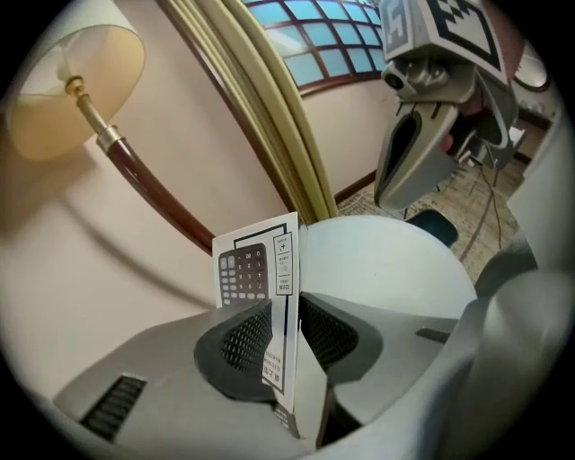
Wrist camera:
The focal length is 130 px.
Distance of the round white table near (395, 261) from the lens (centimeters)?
Roughly 20.9 cm
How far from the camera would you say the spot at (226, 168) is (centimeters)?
Roughly 56.8 cm
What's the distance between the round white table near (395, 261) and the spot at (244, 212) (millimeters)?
Roughly 671 mm
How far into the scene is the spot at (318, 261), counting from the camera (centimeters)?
Roughly 29.1 cm
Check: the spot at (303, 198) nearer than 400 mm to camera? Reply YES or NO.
NO
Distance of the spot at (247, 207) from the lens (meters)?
Roughly 0.704 m
